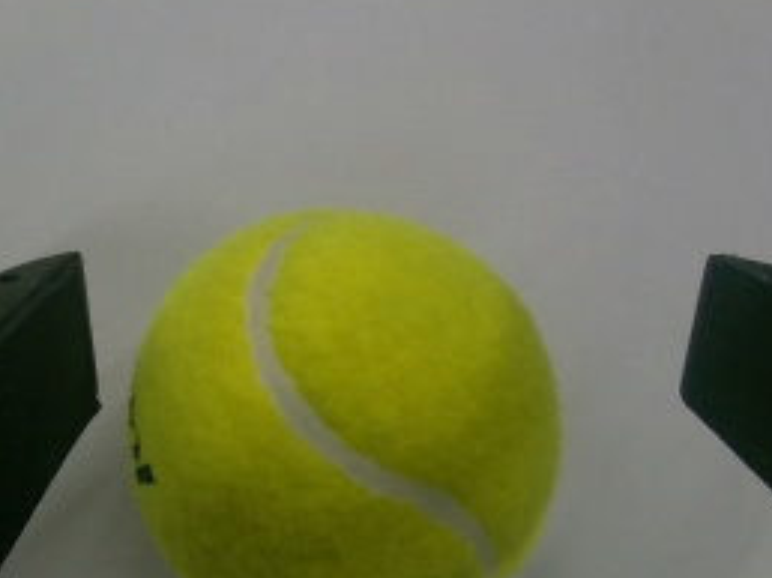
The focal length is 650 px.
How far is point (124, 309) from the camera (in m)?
0.135
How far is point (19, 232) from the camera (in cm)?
13.5
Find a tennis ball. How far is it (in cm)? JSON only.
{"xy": [345, 402], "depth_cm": 7.7}
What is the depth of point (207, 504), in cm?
7.9
